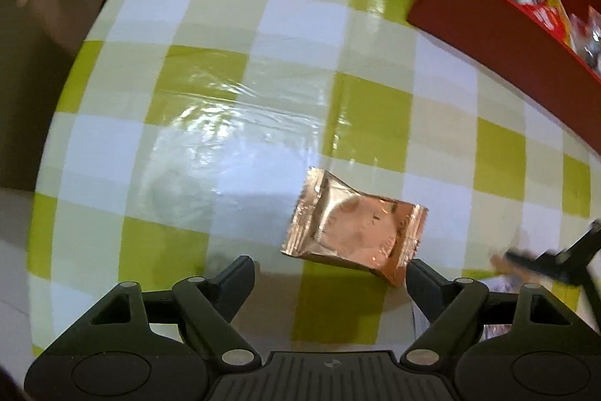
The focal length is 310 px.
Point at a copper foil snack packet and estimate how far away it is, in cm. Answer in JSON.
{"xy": [356, 230], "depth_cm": 18.2}
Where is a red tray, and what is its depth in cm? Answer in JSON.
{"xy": [530, 55], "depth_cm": 18.2}
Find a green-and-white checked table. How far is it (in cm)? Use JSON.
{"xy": [232, 48], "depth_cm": 17.4}
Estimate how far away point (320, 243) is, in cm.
17.7
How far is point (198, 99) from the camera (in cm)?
16.7
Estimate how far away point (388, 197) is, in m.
0.189
